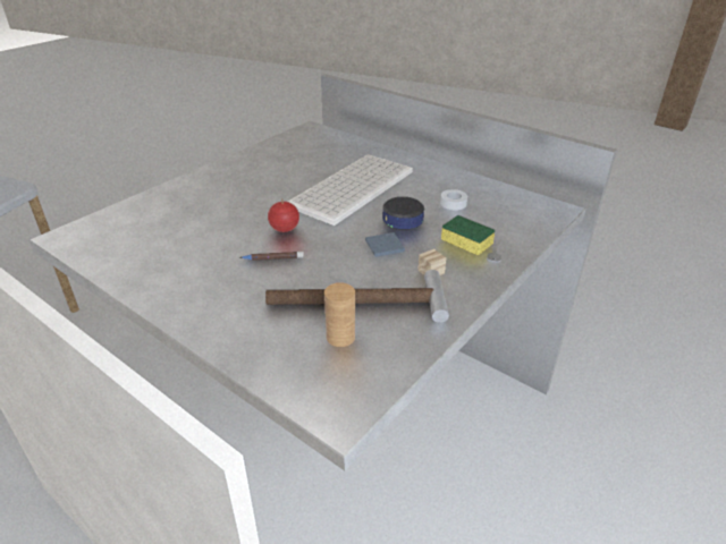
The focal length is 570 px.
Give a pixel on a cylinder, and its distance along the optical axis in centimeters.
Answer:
(339, 314), 84.0 centimeters

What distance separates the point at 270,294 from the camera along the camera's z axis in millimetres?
944

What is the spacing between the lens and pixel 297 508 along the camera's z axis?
4.419ft

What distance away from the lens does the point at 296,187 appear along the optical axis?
4.263ft

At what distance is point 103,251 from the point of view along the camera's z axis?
1.09 m

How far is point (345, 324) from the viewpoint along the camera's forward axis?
2.802 feet

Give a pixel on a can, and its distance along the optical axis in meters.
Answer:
(403, 213), 1.138 meters

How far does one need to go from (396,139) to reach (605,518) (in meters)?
1.06

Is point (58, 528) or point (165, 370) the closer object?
point (58, 528)

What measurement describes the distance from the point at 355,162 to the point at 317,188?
163 mm

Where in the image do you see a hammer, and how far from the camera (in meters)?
(373, 296), 0.947 meters

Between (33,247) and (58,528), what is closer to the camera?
(33,247)

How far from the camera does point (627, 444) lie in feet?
4.91

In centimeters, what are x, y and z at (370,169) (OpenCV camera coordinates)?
(1.7, -23.9, 133.8)

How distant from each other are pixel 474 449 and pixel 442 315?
70.6 cm

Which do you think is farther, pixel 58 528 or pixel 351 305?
pixel 58 528

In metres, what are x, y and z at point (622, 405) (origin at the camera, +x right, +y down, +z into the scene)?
(0.725, 0.373, 1.606)

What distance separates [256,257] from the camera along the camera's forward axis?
1.06 metres

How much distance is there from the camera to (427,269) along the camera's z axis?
101.6cm

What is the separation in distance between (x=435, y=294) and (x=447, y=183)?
0.45 metres
